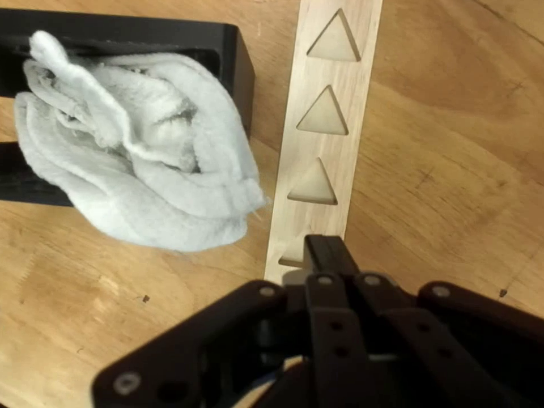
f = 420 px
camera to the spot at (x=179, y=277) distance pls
Its depth is about 318 mm.
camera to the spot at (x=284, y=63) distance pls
Its depth is about 292 mm.
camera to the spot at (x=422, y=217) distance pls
Its depth is about 309 mm.
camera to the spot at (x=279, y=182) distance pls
Its depth is about 294 mm.
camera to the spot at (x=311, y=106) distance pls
Its depth is about 287 mm.
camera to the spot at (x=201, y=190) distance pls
Its depth is about 176 mm.
